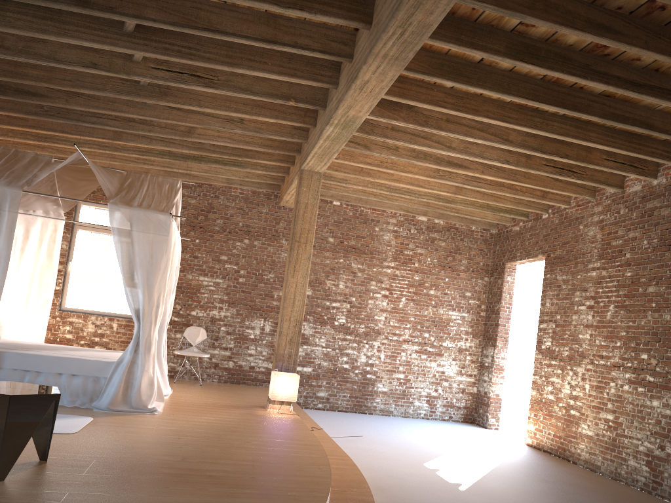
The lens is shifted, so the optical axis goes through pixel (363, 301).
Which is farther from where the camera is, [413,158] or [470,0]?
[413,158]

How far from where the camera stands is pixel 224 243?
9.78 m

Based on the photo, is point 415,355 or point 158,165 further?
point 415,355

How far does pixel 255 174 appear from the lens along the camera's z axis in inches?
366

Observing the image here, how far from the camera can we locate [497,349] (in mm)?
10397

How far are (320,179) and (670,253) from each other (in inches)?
171

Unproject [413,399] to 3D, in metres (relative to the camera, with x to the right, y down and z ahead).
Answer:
(0.90, 1.80, 10.57)

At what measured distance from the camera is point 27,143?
27.8ft

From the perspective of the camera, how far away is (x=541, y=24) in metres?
4.08

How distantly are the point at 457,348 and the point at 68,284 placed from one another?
675cm

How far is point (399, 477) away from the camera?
19.1 feet

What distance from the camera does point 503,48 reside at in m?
4.60

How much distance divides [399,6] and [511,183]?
5.29 meters

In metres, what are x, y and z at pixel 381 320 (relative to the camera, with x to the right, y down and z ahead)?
(0.30, 0.35, 10.45)

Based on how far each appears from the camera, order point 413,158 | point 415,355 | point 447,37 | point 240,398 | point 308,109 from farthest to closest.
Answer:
point 415,355 > point 240,398 > point 413,158 > point 308,109 > point 447,37

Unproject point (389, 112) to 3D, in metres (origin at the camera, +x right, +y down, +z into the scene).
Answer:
(0.26, -2.02, 6.20)

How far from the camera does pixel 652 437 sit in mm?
6570

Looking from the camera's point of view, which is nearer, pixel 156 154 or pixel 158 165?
pixel 156 154

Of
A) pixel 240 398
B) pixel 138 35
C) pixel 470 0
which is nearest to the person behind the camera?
pixel 470 0

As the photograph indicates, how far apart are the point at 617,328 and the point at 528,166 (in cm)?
236

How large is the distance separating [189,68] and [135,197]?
1.59 meters

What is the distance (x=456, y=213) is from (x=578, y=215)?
2294 mm

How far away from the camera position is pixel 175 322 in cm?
954
